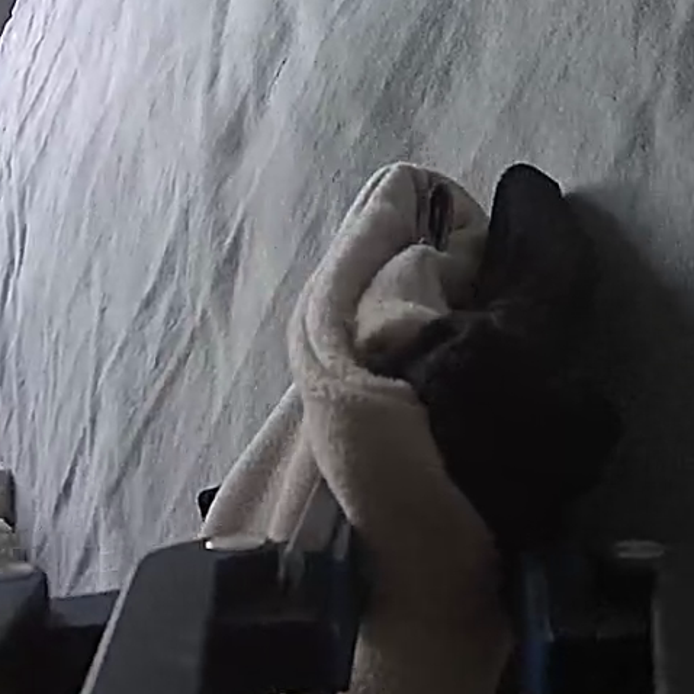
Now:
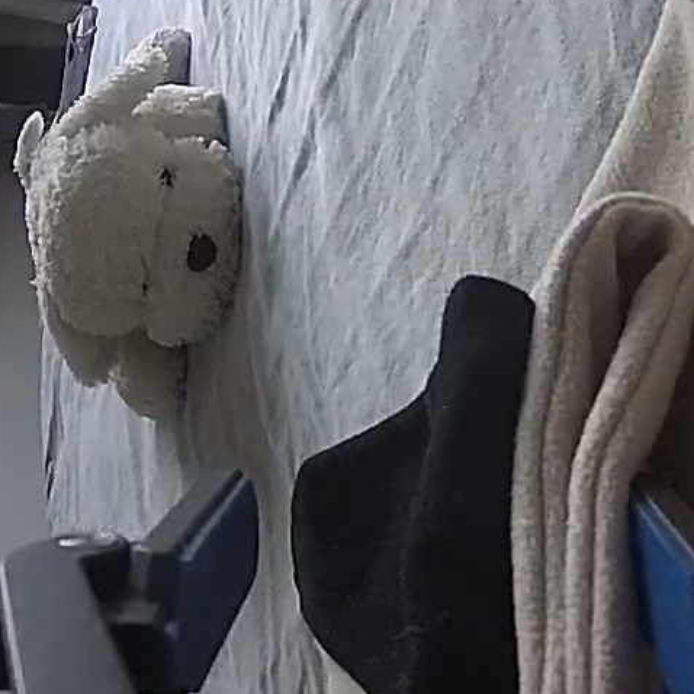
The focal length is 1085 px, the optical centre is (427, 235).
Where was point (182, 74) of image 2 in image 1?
out of view
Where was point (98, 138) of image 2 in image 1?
out of view
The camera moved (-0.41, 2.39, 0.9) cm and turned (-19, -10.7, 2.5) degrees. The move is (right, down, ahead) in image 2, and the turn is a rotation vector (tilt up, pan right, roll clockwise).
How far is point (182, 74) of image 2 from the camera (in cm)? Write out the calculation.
Match in image 1: out of view, so can't triangulate
Estimated depth: about 78.0 cm
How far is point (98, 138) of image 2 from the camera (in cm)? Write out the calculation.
Match in image 1: out of view, so can't triangulate
Estimated depth: about 57.3 cm
